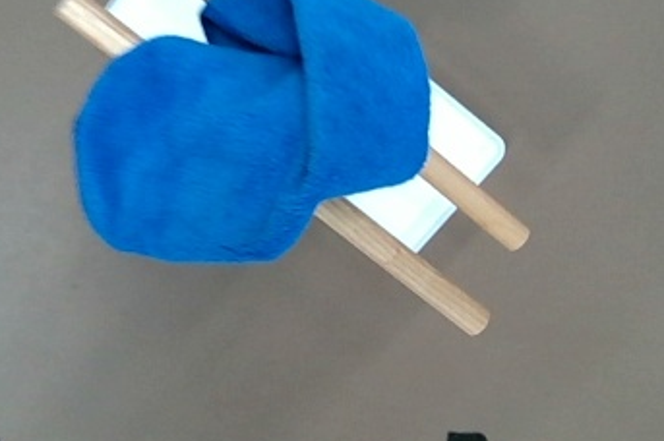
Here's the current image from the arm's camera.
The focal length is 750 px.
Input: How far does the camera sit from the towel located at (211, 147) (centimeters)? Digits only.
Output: 29.3
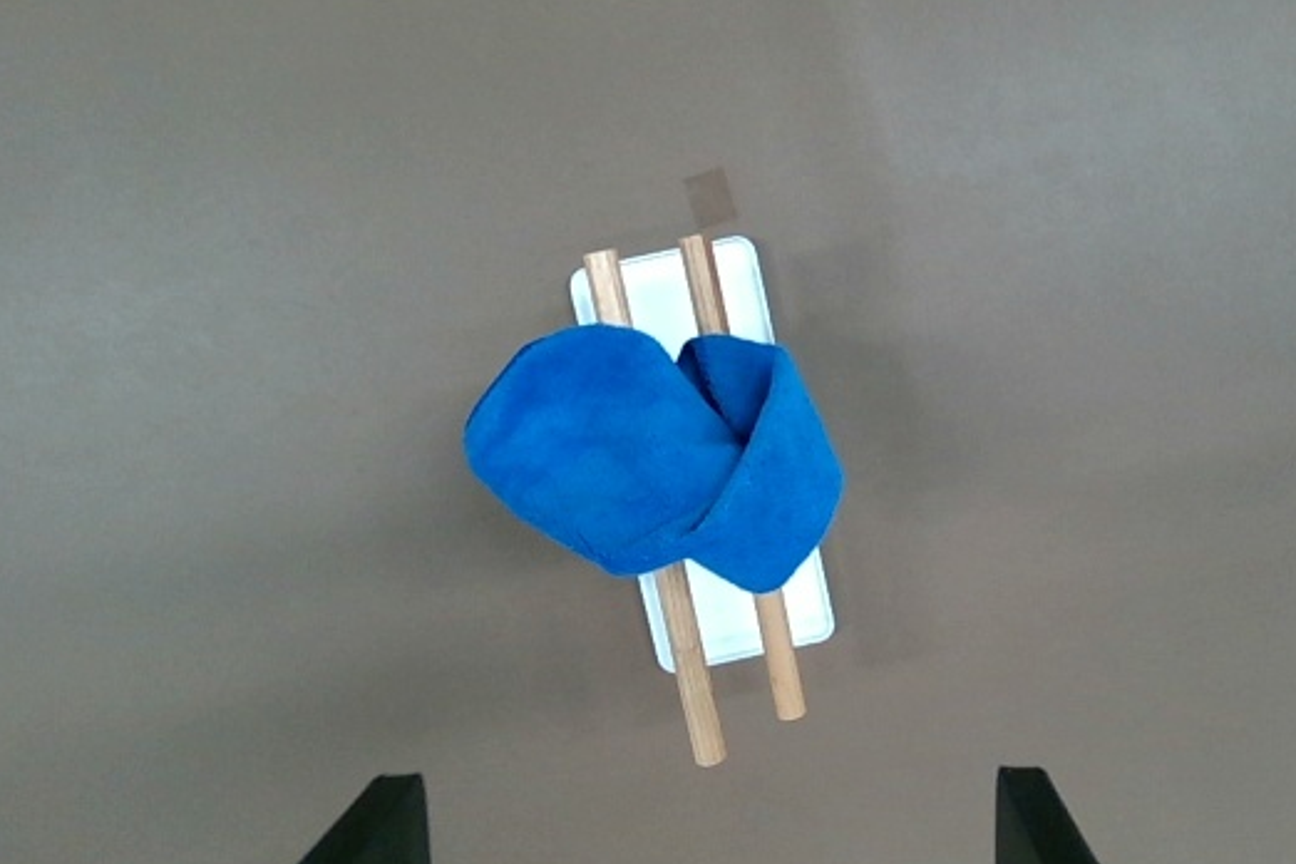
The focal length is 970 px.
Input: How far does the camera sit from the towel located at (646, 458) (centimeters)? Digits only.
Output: 38.4
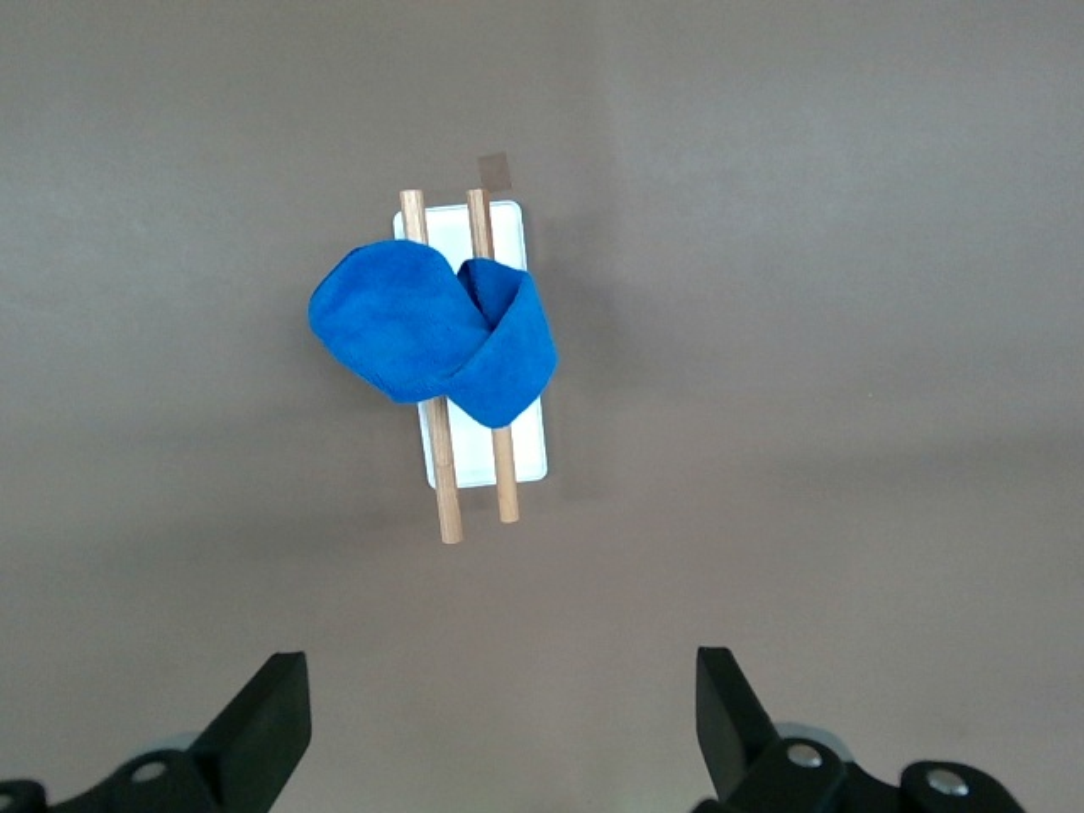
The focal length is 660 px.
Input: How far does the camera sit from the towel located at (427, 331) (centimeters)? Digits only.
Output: 39.1
